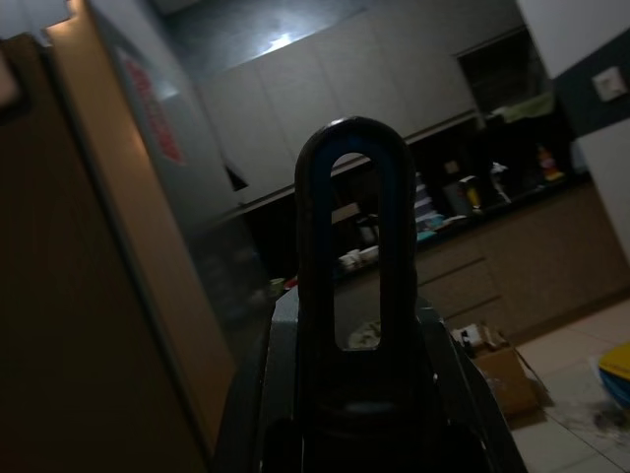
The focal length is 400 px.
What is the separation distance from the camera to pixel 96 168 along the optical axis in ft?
1.24

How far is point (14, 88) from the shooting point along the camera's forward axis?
0.38 m

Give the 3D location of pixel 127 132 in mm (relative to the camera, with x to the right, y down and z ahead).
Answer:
(-188, -102, 384)

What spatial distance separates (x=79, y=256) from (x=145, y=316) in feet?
0.28

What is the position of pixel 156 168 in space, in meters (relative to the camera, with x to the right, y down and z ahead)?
(-0.162, -0.068, 0.388)

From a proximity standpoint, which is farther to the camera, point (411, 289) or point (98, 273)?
point (98, 273)

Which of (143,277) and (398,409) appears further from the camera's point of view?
(143,277)

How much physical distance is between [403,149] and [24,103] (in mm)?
446

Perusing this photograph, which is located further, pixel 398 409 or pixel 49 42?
pixel 49 42

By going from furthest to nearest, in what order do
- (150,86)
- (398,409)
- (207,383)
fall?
(150,86) > (207,383) > (398,409)

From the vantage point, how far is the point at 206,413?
36.3 cm

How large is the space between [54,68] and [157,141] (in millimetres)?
115

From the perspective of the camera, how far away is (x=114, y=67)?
1.291 ft

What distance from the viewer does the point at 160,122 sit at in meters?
0.48

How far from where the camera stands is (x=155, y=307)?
1.213 ft

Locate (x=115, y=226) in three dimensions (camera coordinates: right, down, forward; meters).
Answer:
(-0.194, -0.011, 0.374)

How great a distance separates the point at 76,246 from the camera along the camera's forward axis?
37.1 centimetres

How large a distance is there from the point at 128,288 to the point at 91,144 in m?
0.14

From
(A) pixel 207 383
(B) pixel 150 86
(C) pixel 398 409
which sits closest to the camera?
(C) pixel 398 409

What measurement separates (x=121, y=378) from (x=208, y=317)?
95 mm

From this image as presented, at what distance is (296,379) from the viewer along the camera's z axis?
7.2 cm

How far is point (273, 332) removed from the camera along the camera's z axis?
0.261 feet

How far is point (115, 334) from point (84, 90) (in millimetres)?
238
